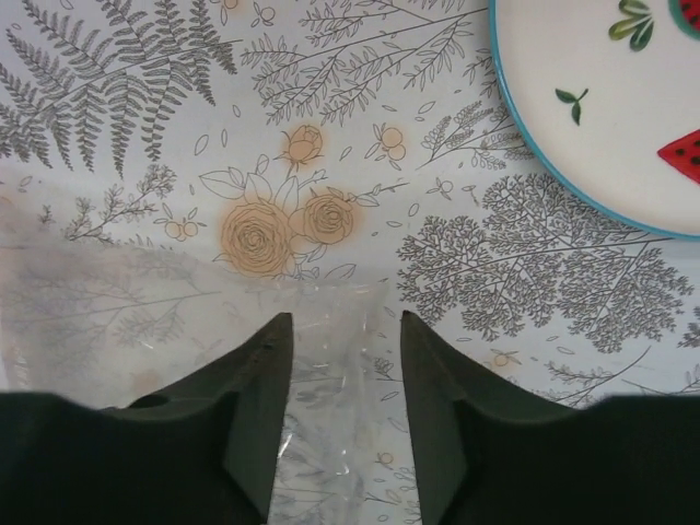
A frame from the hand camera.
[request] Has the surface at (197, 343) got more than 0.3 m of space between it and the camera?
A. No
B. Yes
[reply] A
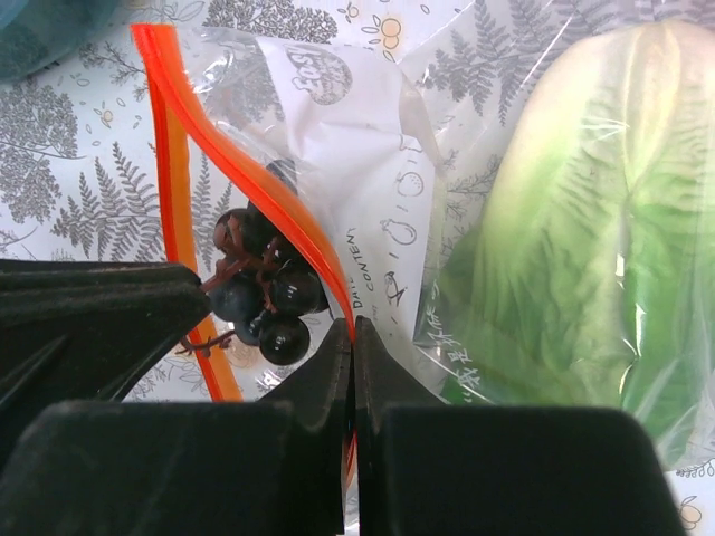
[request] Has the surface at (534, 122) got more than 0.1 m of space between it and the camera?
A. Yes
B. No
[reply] A
